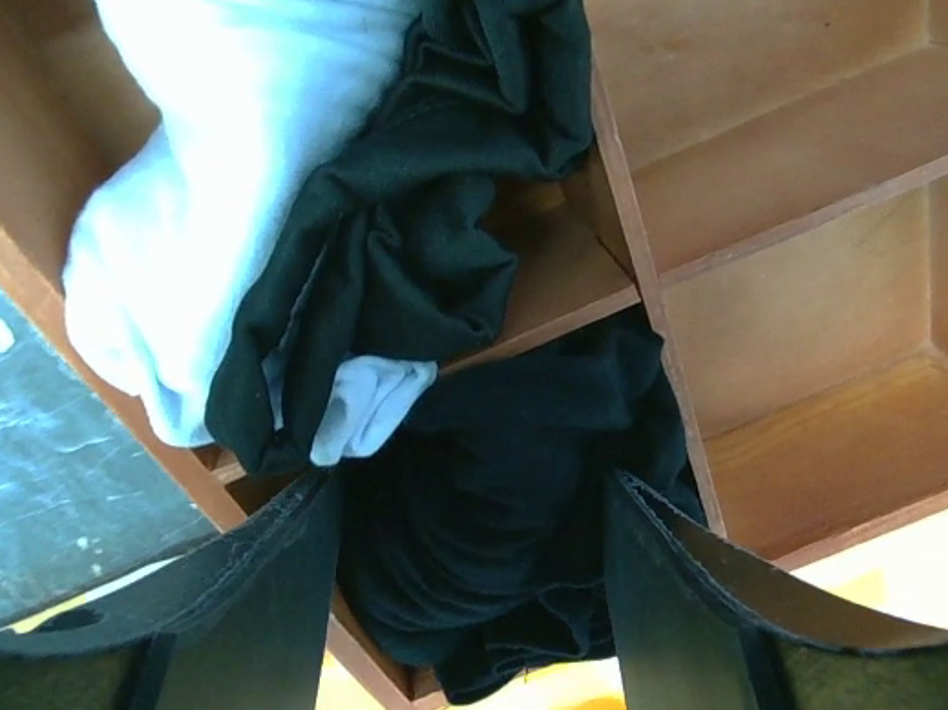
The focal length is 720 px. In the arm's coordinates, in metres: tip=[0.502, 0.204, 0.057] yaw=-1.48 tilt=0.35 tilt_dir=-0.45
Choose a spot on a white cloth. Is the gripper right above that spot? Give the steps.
White cloth: at (263, 48)
Spot straight below the gripper: (467, 486)
Offset right in the image ≈ -0.027 m
Offset up in the image ≈ 0.085 m
Image right, in the arm's axes = (cos(yaw), sin(yaw)) = (cos(-1.48), sin(-1.48)) = (0.091, -0.996)
Image up, in the arm's axes = (-sin(yaw), cos(yaw)) = (0.996, 0.091)
Move = offset right × image right + offset up × image up = -0.027 × (0.091, -0.996) + 0.085 × (0.996, 0.091) = (0.082, 0.035) m
Target = tip + move = (0.502, 0.204) + (0.082, 0.035) = (0.584, 0.239) m
Length of the move = √(0.082² + 0.035²) = 0.089 m
Lined up (within 0.02 m)? 0.089 ≥ 0.02, so no
